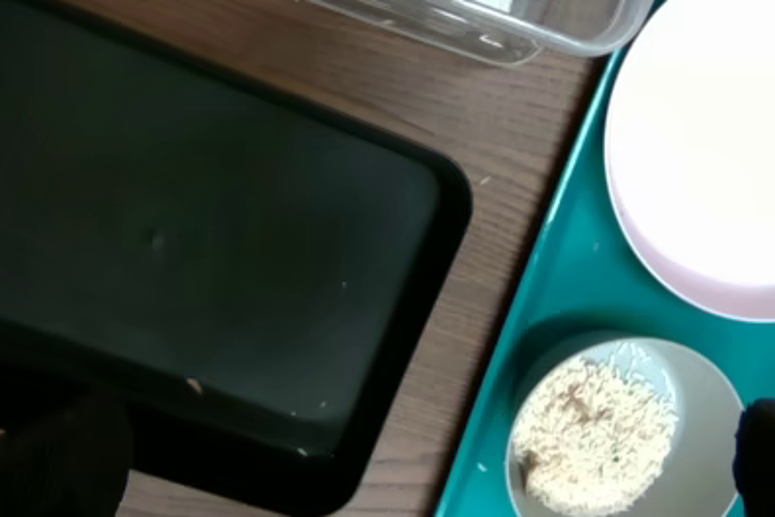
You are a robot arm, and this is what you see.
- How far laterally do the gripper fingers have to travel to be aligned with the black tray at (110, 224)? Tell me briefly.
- From here, 15.9 cm left.
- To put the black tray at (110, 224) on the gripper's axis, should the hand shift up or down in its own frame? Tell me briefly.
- Go down.
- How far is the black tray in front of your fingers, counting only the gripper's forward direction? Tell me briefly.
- About 20.1 cm, forward only.
